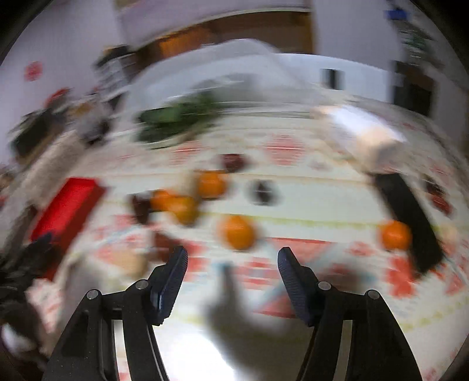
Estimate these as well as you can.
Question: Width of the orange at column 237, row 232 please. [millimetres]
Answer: 35

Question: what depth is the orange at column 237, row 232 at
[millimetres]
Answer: 160

